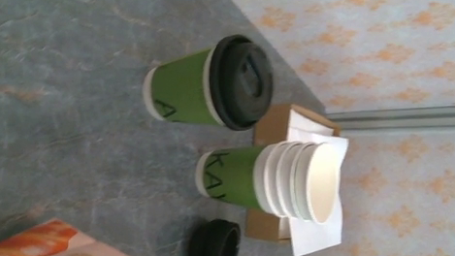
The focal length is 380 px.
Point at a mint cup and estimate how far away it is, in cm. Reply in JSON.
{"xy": [219, 85], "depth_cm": 33.6}
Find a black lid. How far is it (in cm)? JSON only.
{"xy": [241, 73], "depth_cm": 34.1}
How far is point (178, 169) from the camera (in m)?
0.466
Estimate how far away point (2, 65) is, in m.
0.303
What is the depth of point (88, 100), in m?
0.366
